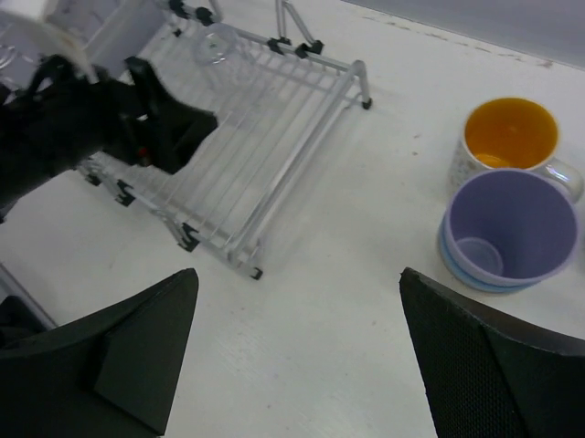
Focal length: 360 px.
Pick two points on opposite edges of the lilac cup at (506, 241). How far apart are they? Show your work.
Physical span ≈ 9.1 cm
Edge pixels: (501, 292), (515, 170)
Span in pixels = √((515 − 501)² + (292 − 170)²) = 123 px
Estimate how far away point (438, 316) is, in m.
0.107
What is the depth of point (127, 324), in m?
0.090
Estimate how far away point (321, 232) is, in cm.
48.5
